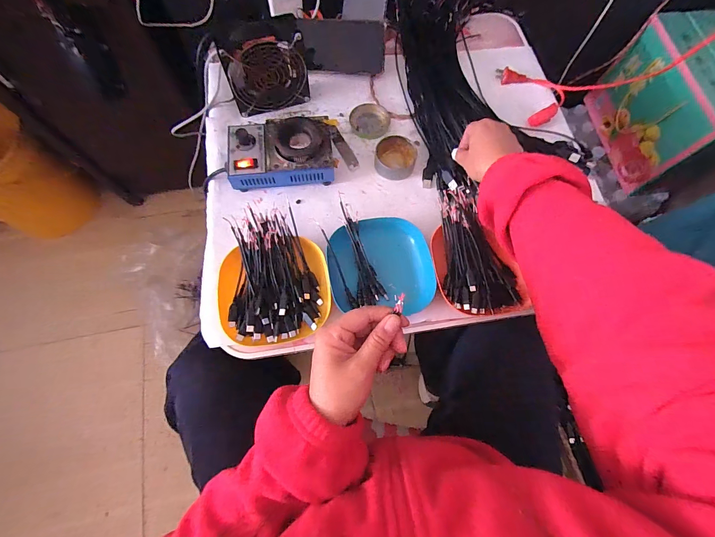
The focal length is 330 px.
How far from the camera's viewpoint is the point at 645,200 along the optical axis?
87.8cm

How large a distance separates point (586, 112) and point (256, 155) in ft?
3.129

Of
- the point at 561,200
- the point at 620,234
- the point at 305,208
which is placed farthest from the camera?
the point at 305,208

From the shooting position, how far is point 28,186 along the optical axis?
0.771 m

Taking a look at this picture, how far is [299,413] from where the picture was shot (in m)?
0.286

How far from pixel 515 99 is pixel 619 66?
0.482m

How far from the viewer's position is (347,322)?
0.304m

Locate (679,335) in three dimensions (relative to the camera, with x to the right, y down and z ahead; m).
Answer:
(0.230, 0.048, 0.235)

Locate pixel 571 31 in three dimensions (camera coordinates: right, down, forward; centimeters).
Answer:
(48.6, -53.7, 74.5)

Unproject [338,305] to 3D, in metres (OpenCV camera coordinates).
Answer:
(-0.024, 0.048, 0.423)

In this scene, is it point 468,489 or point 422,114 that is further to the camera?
point 422,114

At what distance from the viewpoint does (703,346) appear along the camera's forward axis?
223mm

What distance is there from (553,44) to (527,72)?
315mm

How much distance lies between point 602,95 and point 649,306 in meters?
0.896

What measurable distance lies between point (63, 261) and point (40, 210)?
0.969ft

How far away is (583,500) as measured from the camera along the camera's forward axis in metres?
0.209

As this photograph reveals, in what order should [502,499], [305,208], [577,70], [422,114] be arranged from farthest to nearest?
1. [577,70]
2. [422,114]
3. [305,208]
4. [502,499]

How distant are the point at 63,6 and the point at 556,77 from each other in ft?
3.330

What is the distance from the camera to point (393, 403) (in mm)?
878

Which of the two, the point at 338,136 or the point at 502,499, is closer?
the point at 502,499

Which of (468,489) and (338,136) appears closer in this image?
(468,489)

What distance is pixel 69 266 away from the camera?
1.079m

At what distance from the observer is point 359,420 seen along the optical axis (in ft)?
1.030
